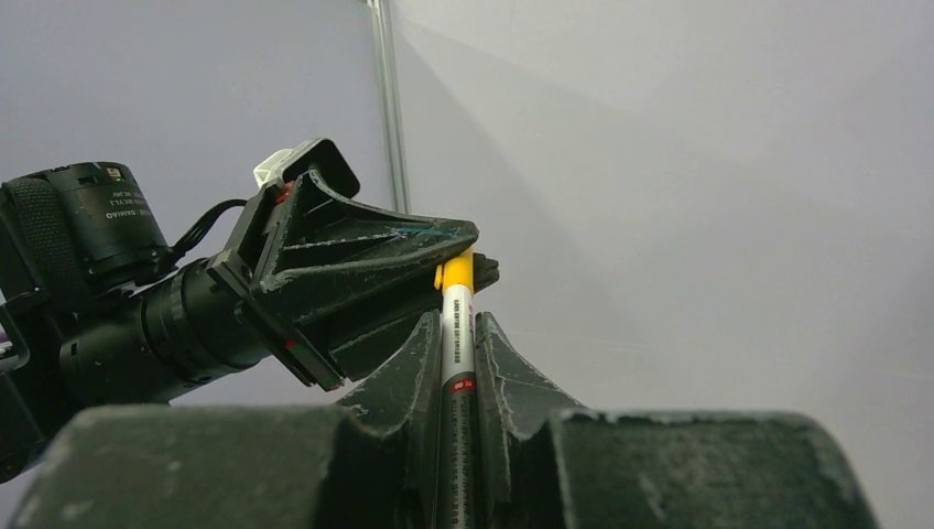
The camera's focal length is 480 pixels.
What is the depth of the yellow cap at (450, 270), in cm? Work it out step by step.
Actual size ~ 1.3 cm
Edges: (437, 270), (473, 270)
Size in the image = 473 - 437 = 36 px
Depth = focal length * actual size / size in the image = 480 * 1.3 / 36 = 17.3 cm
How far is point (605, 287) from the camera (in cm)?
79.2
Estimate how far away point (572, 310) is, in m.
0.837
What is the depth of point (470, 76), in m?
0.895
